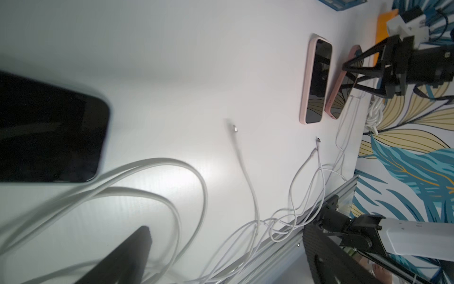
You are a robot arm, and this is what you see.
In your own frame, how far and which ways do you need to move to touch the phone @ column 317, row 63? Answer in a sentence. Using the gripper's own axes, the move from the fingertips to the phone @ column 317, row 63 is 174 mm to the right, 75 mm up and 271 mm forward.
